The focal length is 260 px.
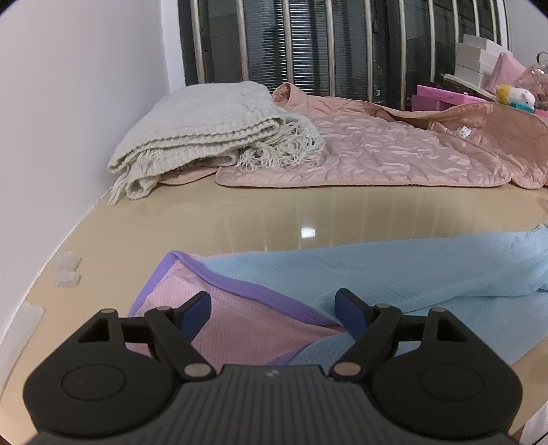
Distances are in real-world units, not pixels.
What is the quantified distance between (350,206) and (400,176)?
0.368ft

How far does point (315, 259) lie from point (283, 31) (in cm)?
73.3

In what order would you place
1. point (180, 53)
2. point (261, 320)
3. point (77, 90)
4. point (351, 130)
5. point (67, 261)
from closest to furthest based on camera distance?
point (261, 320)
point (67, 261)
point (77, 90)
point (351, 130)
point (180, 53)

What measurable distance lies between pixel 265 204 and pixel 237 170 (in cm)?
9.3

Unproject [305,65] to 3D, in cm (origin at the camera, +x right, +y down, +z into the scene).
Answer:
(9.9, -52.6, 67.3)

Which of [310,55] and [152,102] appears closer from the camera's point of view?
[152,102]

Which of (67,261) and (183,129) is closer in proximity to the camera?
(67,261)

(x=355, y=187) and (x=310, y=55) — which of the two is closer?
(x=355, y=187)

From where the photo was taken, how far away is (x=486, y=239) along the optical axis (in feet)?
0.619

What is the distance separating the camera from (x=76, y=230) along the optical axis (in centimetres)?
28.2

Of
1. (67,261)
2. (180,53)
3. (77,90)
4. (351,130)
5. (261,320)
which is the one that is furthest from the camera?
(180,53)

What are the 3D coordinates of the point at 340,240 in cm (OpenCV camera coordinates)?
(6.1, 0.6, 22.6)

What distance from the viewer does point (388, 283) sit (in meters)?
0.171

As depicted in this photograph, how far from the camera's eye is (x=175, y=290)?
7.21 inches

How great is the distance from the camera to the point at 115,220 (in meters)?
0.293

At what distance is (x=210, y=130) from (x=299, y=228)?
20.7cm

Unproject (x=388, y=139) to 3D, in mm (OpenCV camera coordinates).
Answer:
(243, -199, 478)

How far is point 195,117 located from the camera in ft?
1.172

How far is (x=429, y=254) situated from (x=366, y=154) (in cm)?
24.9

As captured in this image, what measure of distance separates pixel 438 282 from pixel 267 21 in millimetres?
812

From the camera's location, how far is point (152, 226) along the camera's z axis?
0.891 feet

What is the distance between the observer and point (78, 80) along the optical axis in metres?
0.261

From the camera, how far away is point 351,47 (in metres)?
0.639
